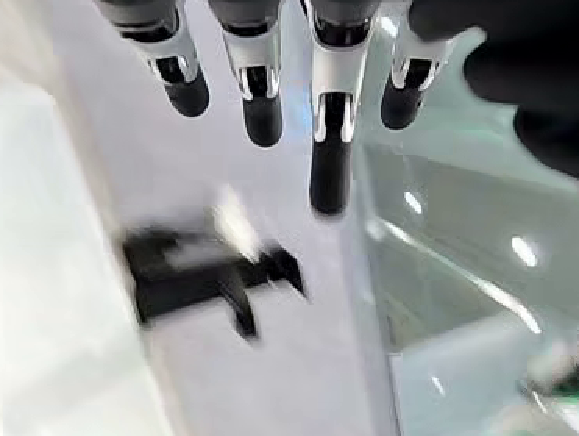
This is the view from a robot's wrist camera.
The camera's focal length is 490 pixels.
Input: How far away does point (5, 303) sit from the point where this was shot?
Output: 23.4cm
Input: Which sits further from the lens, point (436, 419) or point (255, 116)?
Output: point (436, 419)
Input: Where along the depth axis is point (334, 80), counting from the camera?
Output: 12.9cm
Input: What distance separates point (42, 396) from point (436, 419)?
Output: 70.0cm
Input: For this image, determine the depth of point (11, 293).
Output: 24.2cm
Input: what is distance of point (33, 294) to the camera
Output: 26.6cm
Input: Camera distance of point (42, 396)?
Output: 25.3cm
